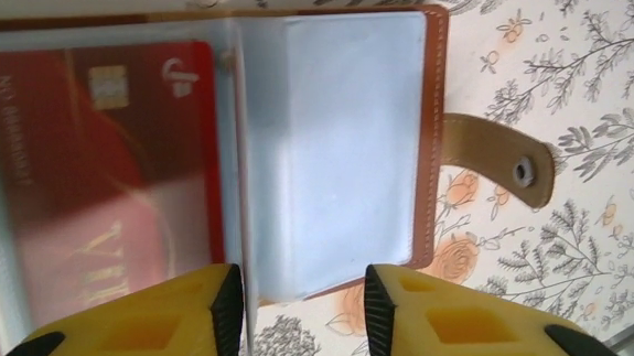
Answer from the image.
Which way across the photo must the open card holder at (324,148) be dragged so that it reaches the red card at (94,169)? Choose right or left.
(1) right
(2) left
2
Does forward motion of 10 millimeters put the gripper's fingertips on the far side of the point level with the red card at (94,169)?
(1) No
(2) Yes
1
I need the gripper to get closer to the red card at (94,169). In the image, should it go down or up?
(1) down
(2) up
2
